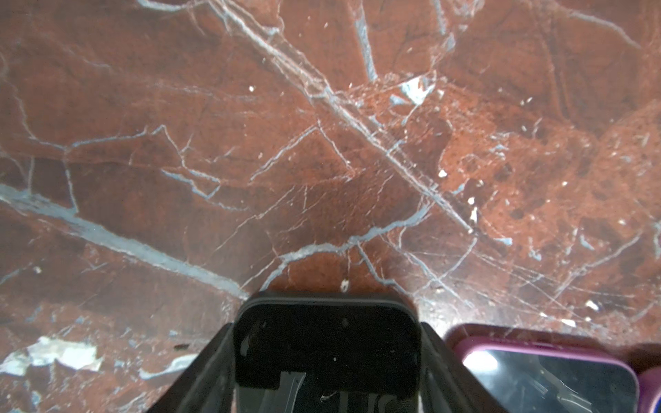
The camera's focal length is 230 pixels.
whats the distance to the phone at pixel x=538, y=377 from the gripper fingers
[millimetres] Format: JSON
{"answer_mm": 84}
